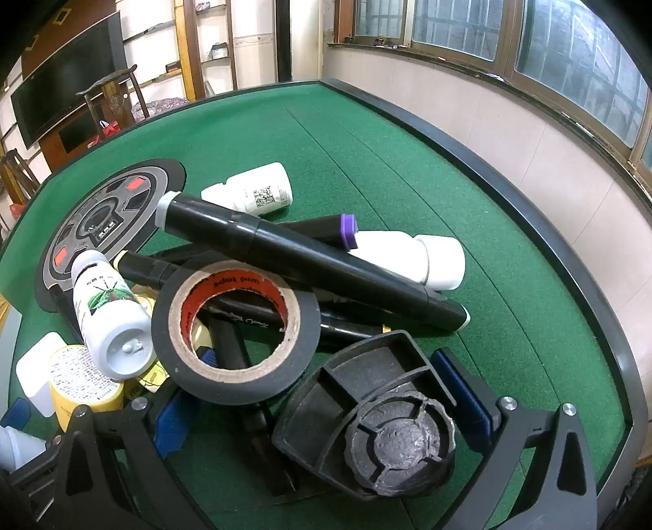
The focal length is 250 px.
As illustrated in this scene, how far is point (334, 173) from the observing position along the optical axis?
20.9cm

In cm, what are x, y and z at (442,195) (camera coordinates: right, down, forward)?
(10.3, -6.9, 19.5)

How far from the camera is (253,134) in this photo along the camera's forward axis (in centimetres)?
27.3

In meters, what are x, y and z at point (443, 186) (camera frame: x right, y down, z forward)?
(0.110, -0.083, 0.205)

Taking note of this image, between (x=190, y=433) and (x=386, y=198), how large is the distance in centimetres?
20.2

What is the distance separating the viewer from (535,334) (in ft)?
0.38

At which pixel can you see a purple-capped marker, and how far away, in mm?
(348, 230), 95 mm

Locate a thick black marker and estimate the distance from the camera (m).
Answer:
(309, 261), 0.087 m

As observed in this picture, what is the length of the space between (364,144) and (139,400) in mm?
290

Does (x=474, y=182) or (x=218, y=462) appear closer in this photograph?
(x=218, y=462)

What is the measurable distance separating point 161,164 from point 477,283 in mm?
347

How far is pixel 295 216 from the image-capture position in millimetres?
174

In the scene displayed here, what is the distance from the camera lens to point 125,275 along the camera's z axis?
0.306ft

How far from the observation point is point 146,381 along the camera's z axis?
3.35 inches

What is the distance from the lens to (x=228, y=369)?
95 mm

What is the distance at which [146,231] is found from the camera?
0.550 ft

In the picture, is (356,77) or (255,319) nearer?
(255,319)

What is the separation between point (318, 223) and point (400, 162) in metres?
0.18

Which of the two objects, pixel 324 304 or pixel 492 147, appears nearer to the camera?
pixel 324 304
